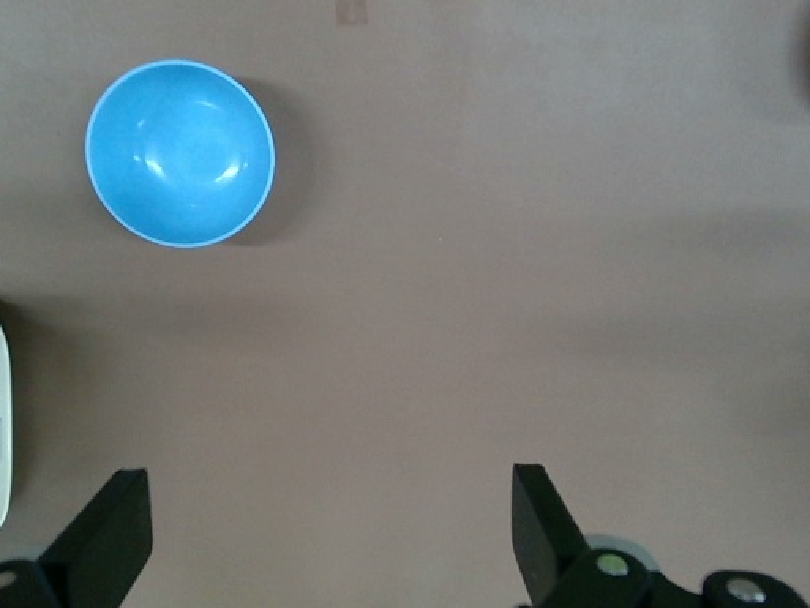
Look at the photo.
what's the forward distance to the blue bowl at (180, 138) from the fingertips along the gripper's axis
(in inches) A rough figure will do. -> Around 13 in to go.
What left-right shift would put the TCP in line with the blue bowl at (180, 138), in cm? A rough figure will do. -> About 14 cm to the left.
